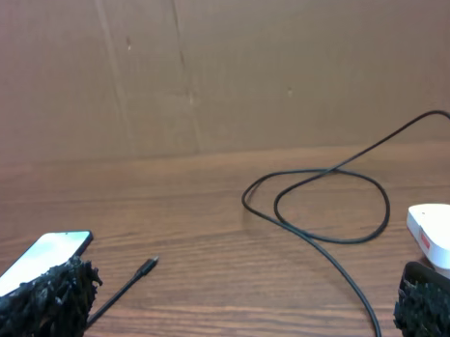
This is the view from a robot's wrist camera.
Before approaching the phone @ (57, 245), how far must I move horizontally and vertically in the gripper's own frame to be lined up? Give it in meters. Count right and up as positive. [-0.252, -0.197]
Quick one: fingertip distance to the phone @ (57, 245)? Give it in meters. 0.406
